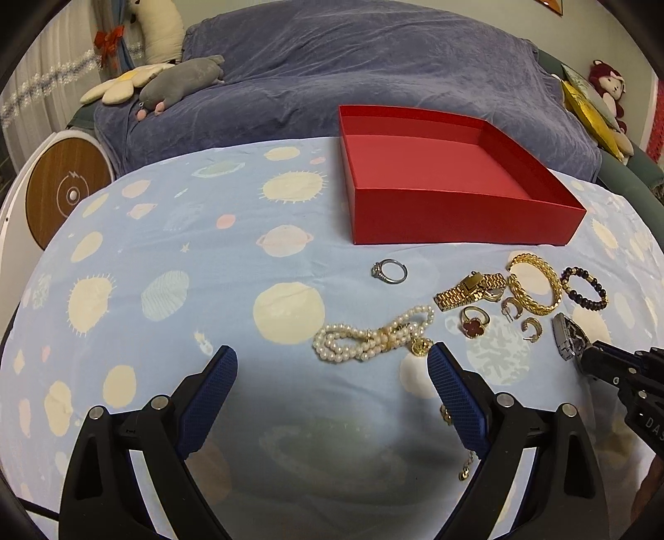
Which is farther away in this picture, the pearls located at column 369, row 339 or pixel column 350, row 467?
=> pearls located at column 369, row 339
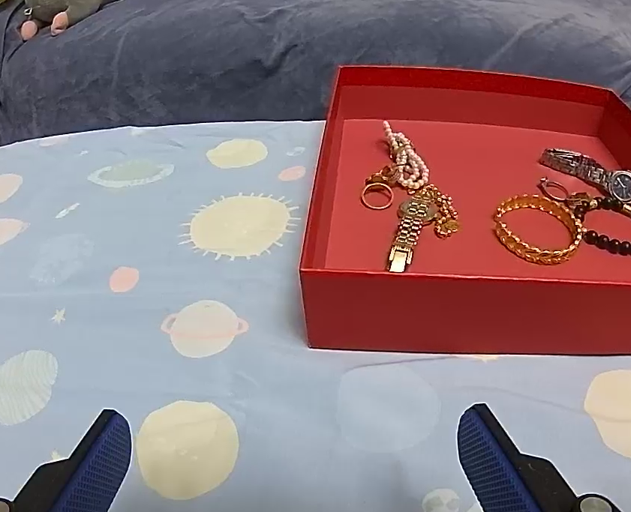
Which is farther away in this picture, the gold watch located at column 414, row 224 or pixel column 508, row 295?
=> gold watch located at column 414, row 224
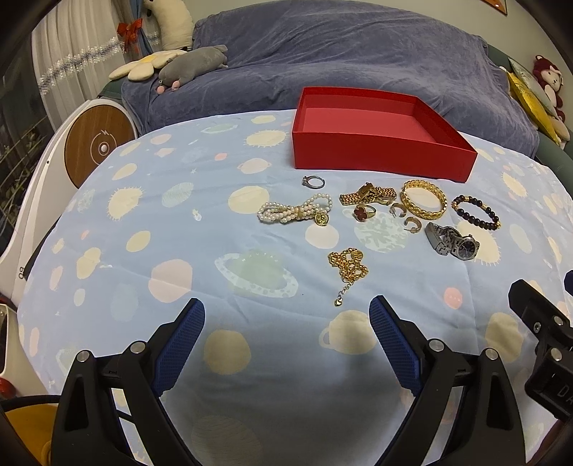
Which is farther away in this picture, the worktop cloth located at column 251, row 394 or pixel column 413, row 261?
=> pixel column 413, row 261
